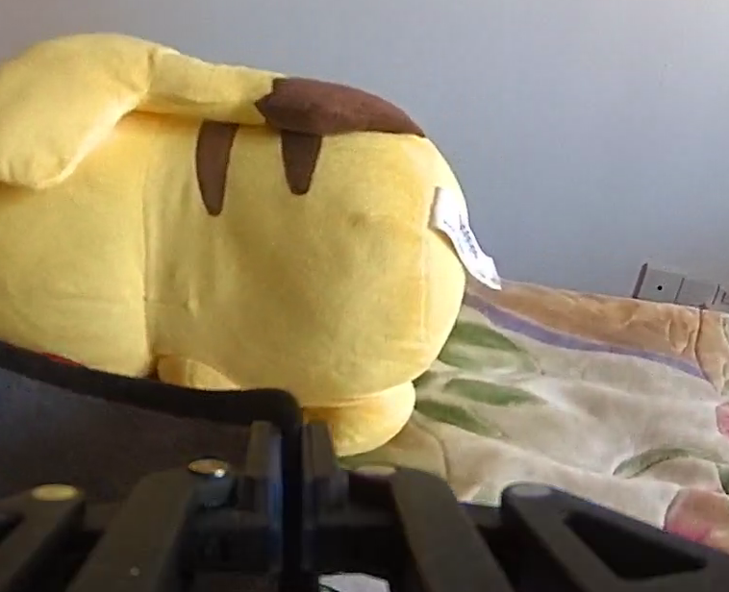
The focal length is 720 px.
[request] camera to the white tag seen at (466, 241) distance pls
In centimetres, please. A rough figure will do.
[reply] 43 centimeters.
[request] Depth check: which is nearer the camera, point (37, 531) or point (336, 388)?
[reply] Point (37, 531).
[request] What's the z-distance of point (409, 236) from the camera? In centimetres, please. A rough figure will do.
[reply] 40 centimeters.
